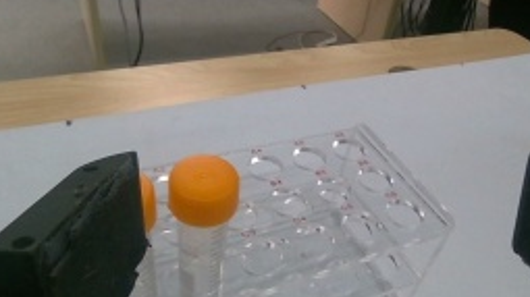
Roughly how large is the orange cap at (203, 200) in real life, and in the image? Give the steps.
Real size ≈ 2.1 cm
Edge pixels: (203, 156), (203, 225)
Apparent size = 225 - 156 = 69 px
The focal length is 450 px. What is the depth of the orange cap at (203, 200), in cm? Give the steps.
Depth = focal length × real size / apparent size = 450 × 2.1 / 69 = 13.7 cm
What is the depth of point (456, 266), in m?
0.28
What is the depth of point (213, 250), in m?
0.14
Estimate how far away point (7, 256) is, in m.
0.06
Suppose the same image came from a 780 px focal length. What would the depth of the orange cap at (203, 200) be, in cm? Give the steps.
Depth = focal length × real size / apparent size = 780 × 2.1 / 69 = 23.7 cm
